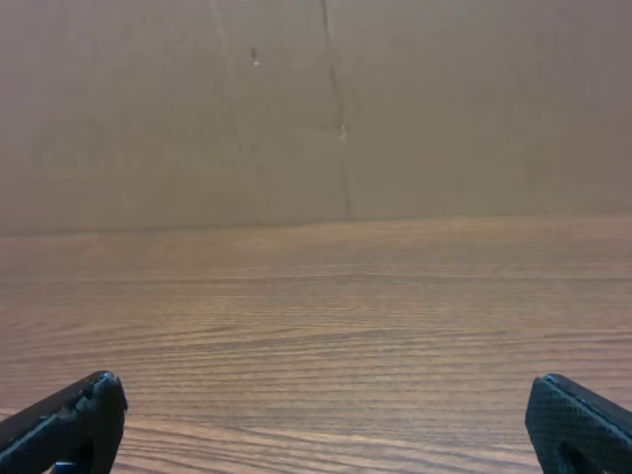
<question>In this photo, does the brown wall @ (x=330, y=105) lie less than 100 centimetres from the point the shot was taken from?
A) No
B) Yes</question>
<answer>B)</answer>
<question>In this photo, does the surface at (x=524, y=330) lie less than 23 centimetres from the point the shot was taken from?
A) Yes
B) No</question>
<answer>B)</answer>
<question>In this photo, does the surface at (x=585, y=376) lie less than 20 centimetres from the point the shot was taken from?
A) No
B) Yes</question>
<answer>A)</answer>
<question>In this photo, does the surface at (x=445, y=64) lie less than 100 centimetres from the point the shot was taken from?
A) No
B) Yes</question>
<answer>B)</answer>
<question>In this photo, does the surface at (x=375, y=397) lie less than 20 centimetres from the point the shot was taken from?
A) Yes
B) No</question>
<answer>B)</answer>
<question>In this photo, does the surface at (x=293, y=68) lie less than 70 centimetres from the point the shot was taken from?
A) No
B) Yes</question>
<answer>B)</answer>
